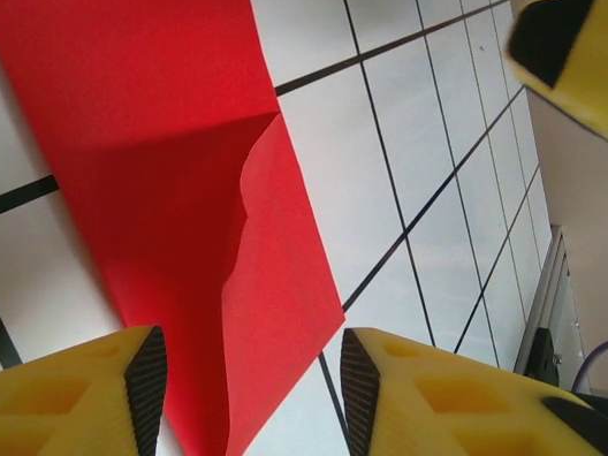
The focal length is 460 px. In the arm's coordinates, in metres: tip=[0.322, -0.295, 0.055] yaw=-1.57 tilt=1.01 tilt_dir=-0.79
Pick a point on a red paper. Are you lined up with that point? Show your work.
Red paper: pixel (114, 7)
Going straight down, the gripper lands at: (130, 327)
Error right in the picture ≈ -0.012 m
Error up in the picture ≈ 0.088 m
Picture right, in the arm's axes = (cos(yaw), sin(yaw)) = (cos(-1.57), sin(-1.57)) = (0.001, -1.000)
Picture up, in the arm's axes = (-sin(yaw), cos(yaw)) = (1.000, 0.001)
Move = error right × picture right + error up × picture up = -0.012 × (0.001, -1.000) + 0.088 × (1.000, 0.001) = (0.088, 0.012) m
Goal = tip + move = (0.322, -0.295) + (0.088, 0.012) = (0.410, -0.283) m
Length of the move = √(0.088² + 0.012²) = 0.089 m
Lined up (within 0.02 m)? 0.089 ≥ 0.02, so no
